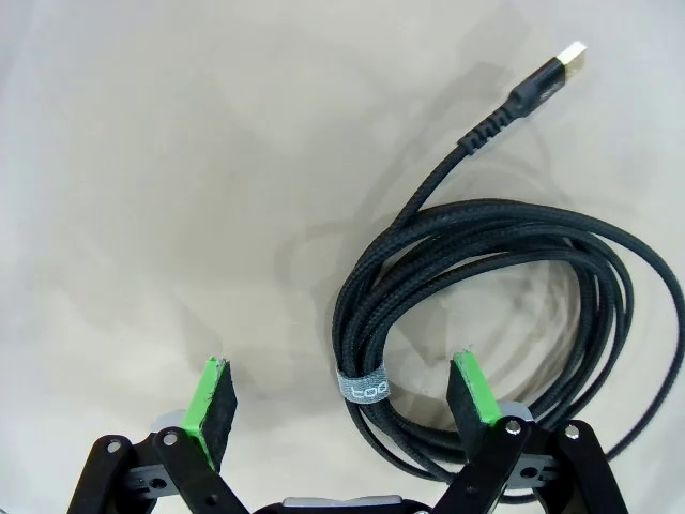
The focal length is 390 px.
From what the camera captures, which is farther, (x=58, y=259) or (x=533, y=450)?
(x=58, y=259)

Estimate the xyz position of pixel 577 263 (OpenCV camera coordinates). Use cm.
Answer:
(8.9, 0.0, 12.7)

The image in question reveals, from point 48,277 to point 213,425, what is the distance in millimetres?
96

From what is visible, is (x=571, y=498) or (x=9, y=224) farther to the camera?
(x=9, y=224)

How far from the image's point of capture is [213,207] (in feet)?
0.421

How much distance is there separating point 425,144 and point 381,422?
0.103 meters

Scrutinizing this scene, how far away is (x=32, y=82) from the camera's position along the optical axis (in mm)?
106

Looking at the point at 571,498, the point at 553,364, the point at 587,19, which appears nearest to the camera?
the point at 571,498

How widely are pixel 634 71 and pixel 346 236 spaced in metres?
0.151

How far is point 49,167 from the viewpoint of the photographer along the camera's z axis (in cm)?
11.7

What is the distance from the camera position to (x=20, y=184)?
117mm

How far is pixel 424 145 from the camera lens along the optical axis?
12.7 cm

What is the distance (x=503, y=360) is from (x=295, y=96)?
0.444ft

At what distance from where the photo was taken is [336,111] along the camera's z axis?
122mm

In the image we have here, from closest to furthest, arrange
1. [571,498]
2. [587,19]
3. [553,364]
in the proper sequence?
[571,498]
[587,19]
[553,364]

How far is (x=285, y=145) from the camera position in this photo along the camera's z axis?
0.124 metres

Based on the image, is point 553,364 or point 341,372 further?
point 553,364

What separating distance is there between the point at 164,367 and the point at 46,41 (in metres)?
0.144

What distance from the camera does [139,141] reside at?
0.390ft

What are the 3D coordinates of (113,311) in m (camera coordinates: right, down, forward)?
(-0.091, 0.019, 0.136)

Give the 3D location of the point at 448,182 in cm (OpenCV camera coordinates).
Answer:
(3.8, -2.9, 13.2)

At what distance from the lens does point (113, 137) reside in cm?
11.7

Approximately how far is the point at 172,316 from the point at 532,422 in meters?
0.130
